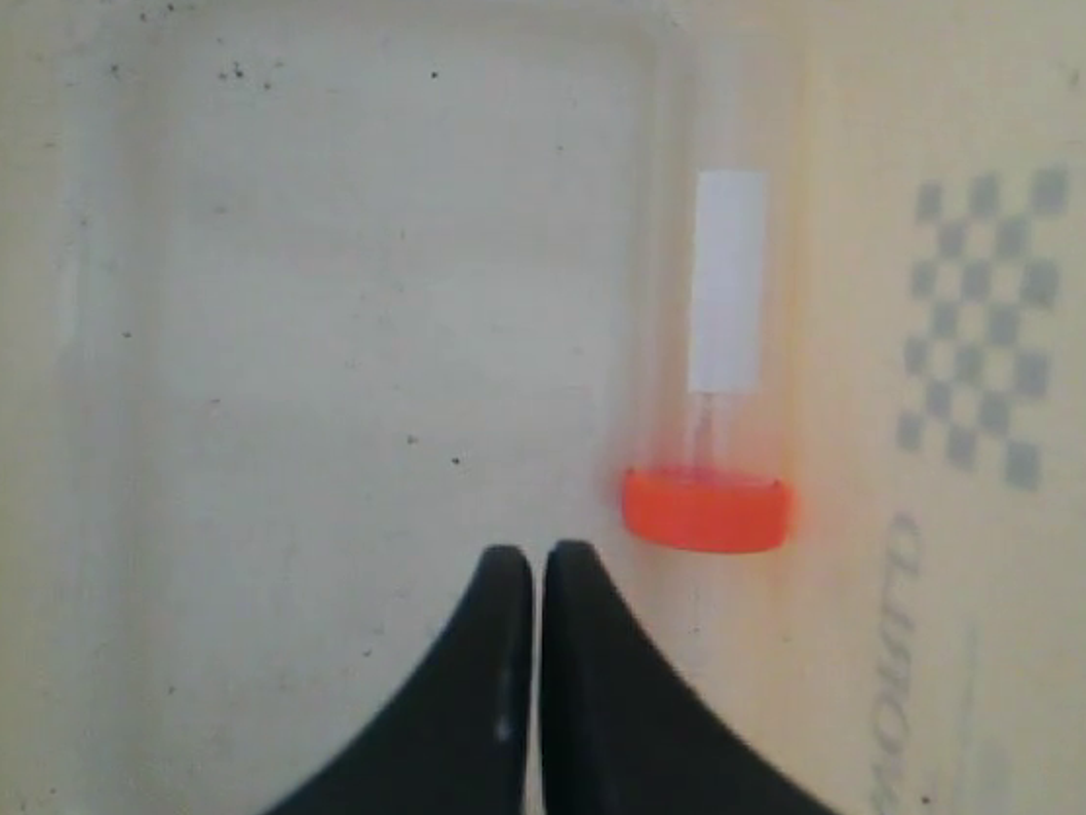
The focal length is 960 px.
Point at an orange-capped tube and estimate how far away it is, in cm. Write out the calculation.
Pixel: (706, 488)
Edges: (707, 41), (707, 550)
Apparent span = 550 − 41 = 509 px
True span ≈ 10.4 cm
Depth = focal length × true span / apparent span = 960 × 10.4 / 509 = 19.6 cm
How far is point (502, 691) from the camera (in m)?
0.082
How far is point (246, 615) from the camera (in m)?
0.200
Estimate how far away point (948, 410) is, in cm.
15.2
